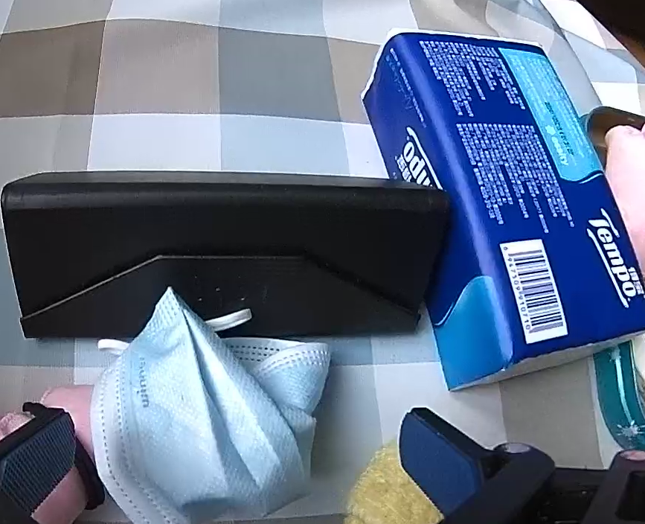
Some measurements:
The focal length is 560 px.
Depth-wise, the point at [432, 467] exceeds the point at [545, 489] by 31 millimeters.
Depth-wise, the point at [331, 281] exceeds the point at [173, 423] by 52 millimeters.
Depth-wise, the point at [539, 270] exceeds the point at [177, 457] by 51 millimeters.
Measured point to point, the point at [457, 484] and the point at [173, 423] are 95 millimeters apart.
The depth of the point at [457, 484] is 107 millimeters.
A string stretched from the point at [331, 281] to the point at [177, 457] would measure 91 millimeters.
